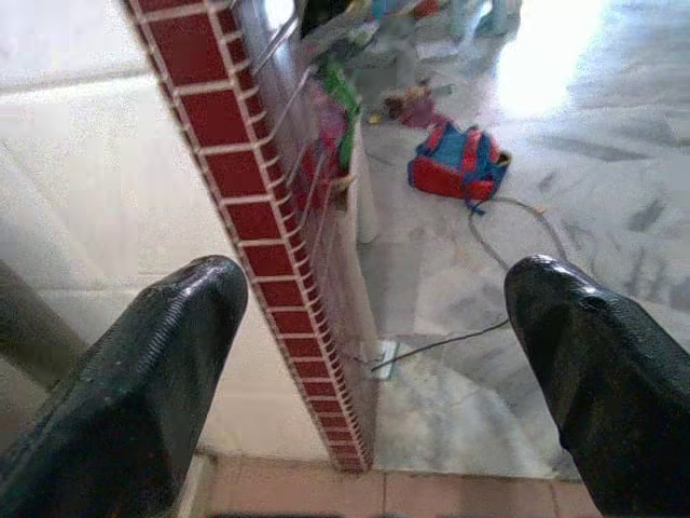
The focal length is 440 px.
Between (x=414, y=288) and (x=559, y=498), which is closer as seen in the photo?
(x=559, y=498)

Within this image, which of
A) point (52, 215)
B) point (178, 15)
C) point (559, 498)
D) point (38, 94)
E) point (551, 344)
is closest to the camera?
point (551, 344)

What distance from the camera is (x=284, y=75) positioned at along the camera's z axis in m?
0.356

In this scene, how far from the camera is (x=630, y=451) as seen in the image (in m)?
0.064

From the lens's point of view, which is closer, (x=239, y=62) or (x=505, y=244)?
(x=239, y=62)

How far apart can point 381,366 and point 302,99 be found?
63.6cm

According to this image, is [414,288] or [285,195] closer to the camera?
[285,195]

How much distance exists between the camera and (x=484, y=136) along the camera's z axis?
1376 mm

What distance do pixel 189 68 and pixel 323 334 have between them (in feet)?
0.980

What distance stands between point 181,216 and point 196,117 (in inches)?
4.30

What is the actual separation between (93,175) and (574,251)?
1003 millimetres

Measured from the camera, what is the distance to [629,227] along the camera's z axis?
1.058 meters

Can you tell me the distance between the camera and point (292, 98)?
1.240 feet

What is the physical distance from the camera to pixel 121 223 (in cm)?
40.3

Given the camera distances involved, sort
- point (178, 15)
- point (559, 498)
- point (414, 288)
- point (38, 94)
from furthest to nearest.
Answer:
point (414, 288) → point (559, 498) → point (38, 94) → point (178, 15)

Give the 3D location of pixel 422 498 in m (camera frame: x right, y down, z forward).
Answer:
(0.125, 0.411, 0.752)

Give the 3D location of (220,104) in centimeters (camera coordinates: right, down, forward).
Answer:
(-8.6, -10.3, 29.4)

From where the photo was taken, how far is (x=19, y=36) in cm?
28.6

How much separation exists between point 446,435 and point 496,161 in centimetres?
81.5

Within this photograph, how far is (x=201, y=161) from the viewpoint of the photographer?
330 mm

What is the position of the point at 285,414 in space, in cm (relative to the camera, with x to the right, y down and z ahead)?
(-9.7, 23.9, 67.0)

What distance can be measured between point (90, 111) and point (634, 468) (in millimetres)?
371

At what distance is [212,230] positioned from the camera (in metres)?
0.391
